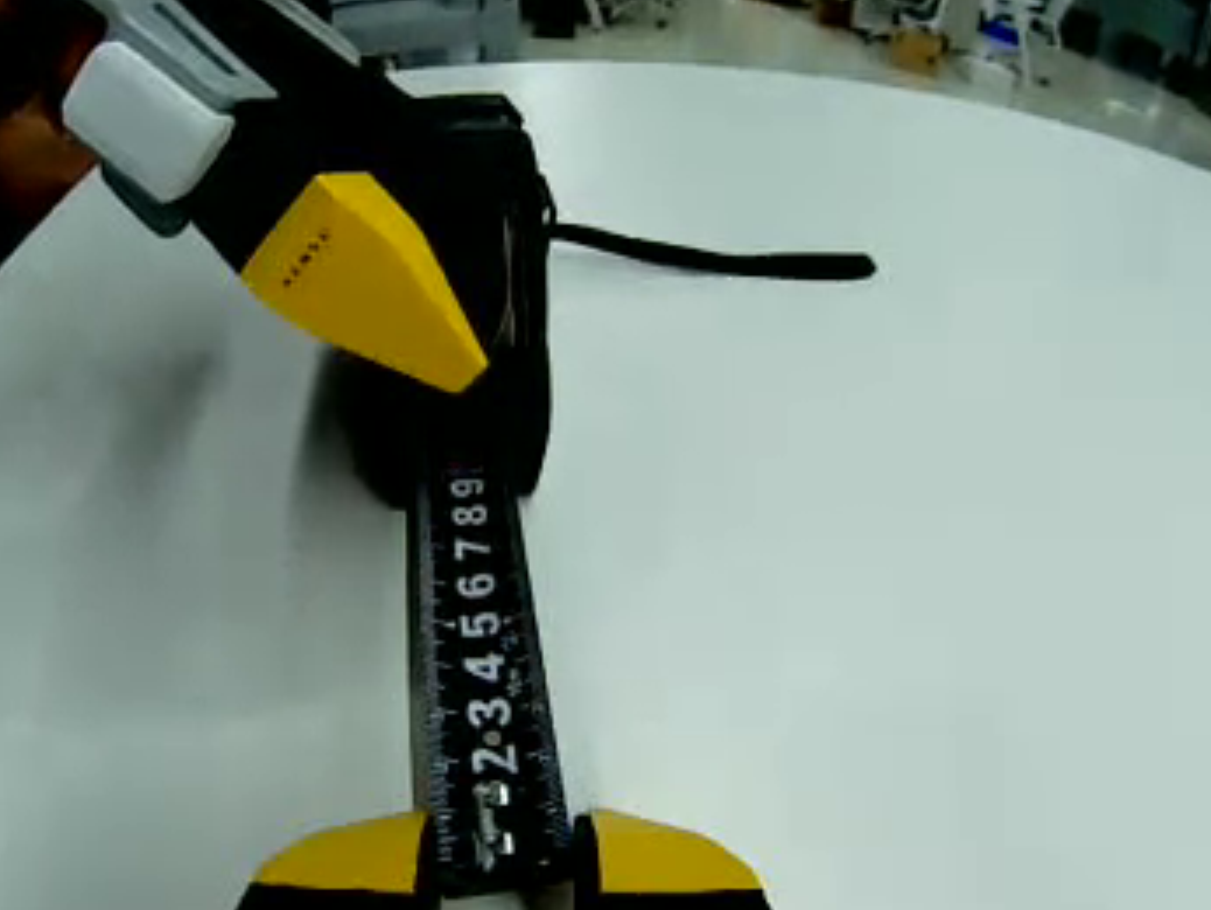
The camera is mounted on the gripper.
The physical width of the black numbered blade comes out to 0.024m.
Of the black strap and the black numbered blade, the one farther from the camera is the black strap.
